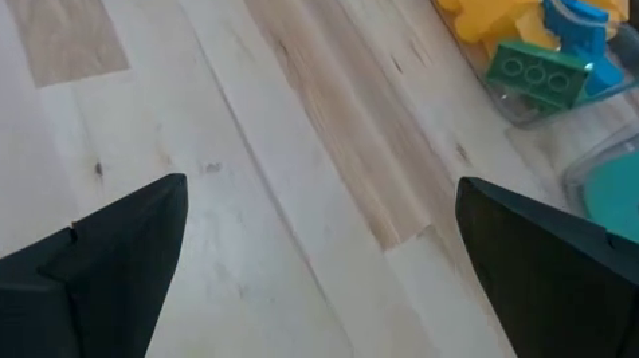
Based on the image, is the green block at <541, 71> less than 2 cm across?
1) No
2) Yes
1

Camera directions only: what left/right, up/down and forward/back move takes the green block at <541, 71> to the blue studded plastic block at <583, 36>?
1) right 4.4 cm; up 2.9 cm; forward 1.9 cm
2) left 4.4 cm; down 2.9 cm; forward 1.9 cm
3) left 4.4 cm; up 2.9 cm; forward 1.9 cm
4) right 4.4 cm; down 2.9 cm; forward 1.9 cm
1

